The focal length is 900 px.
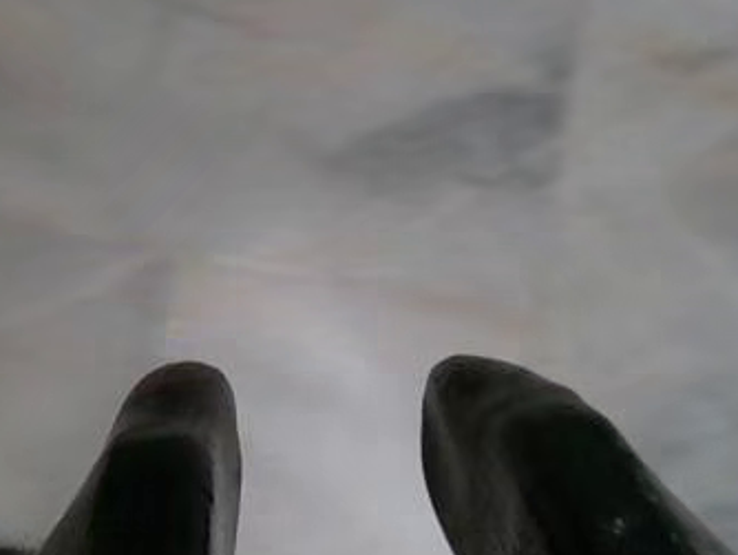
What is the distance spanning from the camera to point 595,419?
0.262 ft

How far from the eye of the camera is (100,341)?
0.664 metres

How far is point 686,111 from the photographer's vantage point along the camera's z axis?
842mm

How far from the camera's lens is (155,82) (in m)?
0.765

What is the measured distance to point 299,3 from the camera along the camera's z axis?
81.1 cm

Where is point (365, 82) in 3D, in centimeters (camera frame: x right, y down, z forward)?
(-0.5, -16.8, 79.4)

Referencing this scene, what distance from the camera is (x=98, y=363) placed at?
2.157ft

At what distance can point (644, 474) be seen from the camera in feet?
0.251

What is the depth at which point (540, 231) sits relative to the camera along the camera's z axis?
2.536 feet

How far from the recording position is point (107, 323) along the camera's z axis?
670 mm
